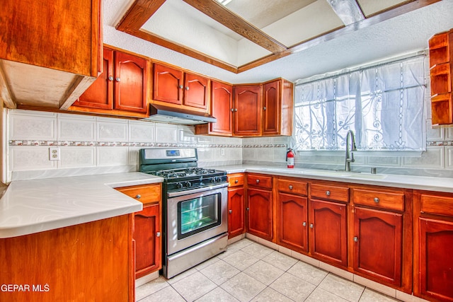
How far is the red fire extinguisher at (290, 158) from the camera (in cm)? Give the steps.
Opposite edges: (290, 148), (290, 168)
Physical span ≈ 27.5 cm
Span in pixels = 168 − 148 = 20 px
Focal length ≈ 200 px
Depth = focal length × physical span / span in pixels = 200 × 27.5 / 20 = 275.0 cm
